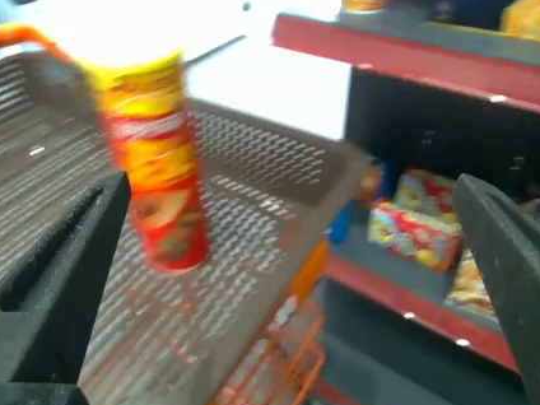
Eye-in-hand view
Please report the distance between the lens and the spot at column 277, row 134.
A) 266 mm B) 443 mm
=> B
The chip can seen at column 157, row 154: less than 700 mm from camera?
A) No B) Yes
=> B
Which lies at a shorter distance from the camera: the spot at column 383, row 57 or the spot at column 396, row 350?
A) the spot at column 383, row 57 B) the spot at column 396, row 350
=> A
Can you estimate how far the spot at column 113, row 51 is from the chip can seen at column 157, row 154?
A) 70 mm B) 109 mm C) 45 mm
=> A
